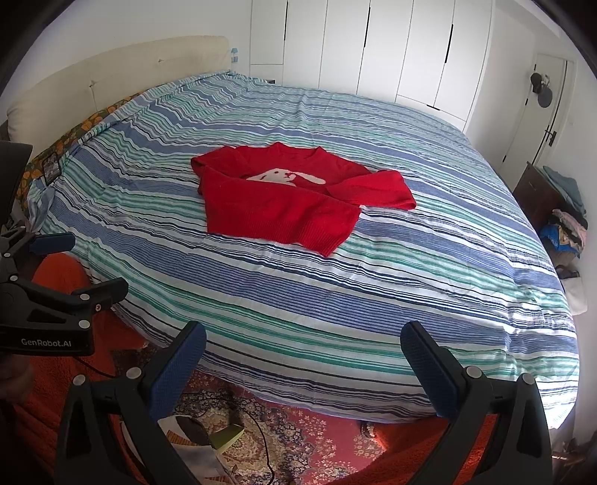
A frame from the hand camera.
Q1. closest to cam between the red sweater at pixel (290, 197) and the surface at (307, 115)?
A1. the red sweater at pixel (290, 197)

Q2. What's the distance to the patterned rug at pixel (298, 439) from the camera position?
A2. around 58 centimetres

Q3. The sleeve at pixel (377, 188) is how far from the camera?
A3. around 51 centimetres

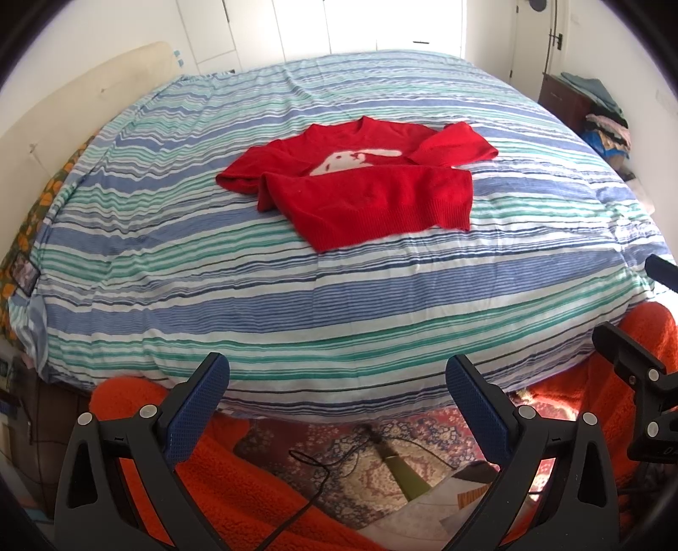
Q4. closest to cam between the striped bed at pixel (297, 305) and the red sweater at pixel (373, 191)?
A4. the striped bed

Q5. What's the distance to the surface at (454, 96) from the camera position?
A5. around 66 centimetres

Q6. The white animal motif at pixel (360, 157) is how far from the camera?
A6. around 50 centimetres

